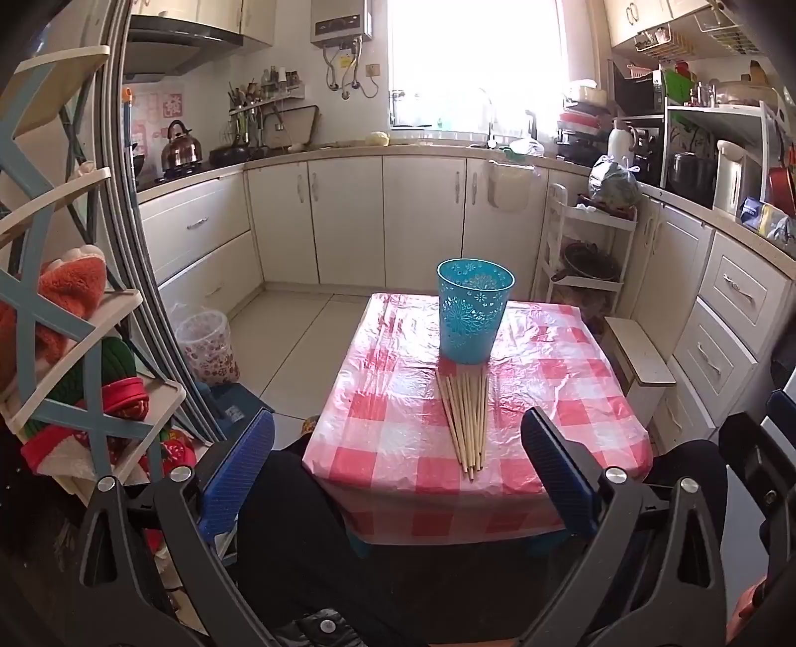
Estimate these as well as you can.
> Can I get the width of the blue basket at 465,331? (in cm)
around 10.9 cm
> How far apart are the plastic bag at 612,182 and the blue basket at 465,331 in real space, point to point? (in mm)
around 916 mm
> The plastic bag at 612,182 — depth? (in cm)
around 82.9 cm
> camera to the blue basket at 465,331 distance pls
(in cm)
around 50.8 cm
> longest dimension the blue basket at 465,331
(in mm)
around 196 mm
